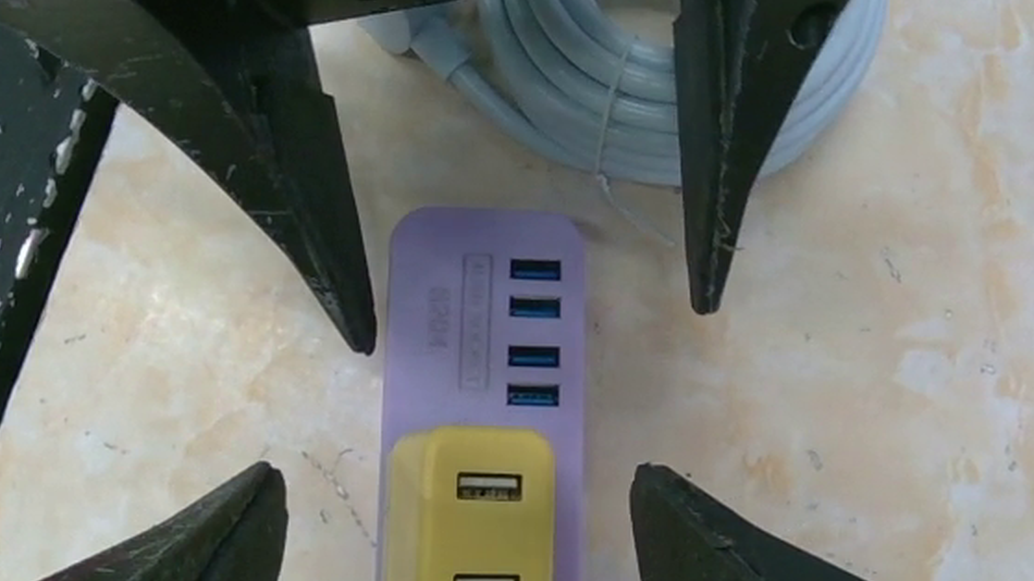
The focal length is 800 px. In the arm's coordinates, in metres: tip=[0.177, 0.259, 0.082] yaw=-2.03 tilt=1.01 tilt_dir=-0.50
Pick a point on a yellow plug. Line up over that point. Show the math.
Yellow plug: at (470, 543)
Spot straight below the gripper: (462, 482)
Offset right in the picture ~ 0.001 m
Offset up in the picture ~ -0.011 m
Picture right, in the arm's axes = (cos(yaw), sin(yaw)) = (cos(-2.03), sin(-2.03)) = (-0.443, -0.896)
Picture up, in the arm's axes = (-sin(yaw), cos(yaw)) = (0.896, -0.443)
Move = offset right * picture right + offset up * picture up = 0.001 * (-0.443, -0.896) + (-0.011) * (0.896, -0.443) = (-0.010, 0.004) m
Target = tip + move = (0.177, 0.259) + (-0.010, 0.004) = (0.167, 0.263) m
Distance to move = sqrt((-0.010)**2 + 0.004**2) = 0.011 m
Lined up to begin with (within 0.02 m)? 0.011 < 0.02, so yes
